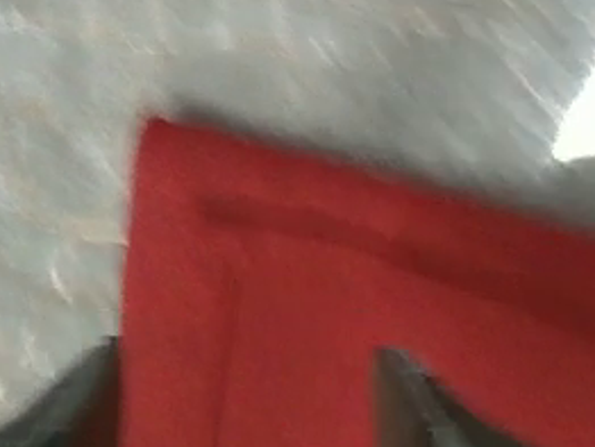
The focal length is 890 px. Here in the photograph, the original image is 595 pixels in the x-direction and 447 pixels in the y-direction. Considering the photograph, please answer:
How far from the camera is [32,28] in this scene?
0.257 metres

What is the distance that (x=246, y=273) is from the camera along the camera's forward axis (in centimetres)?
21.6

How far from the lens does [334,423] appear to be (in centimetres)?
21.1

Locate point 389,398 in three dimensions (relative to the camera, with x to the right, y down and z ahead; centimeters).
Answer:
(1.4, 2.6, 13.4)

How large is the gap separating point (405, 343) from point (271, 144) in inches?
2.23

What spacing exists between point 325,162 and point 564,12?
0.196 feet

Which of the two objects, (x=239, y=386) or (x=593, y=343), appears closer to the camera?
(x=593, y=343)

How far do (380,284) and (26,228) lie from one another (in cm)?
13.6

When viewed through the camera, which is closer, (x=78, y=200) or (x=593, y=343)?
(x=593, y=343)

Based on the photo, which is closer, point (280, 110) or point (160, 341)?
point (280, 110)

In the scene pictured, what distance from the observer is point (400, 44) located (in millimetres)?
186

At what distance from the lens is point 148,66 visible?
0.759 feet

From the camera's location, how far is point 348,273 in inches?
7.90

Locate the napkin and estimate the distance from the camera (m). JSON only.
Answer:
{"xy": [264, 445], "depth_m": 0.225}

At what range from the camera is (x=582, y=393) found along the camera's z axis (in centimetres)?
17.2

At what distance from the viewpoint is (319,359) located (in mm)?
210

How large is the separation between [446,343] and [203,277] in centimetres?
6.6

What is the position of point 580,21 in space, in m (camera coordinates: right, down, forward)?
(0.051, -0.036, 0.162)
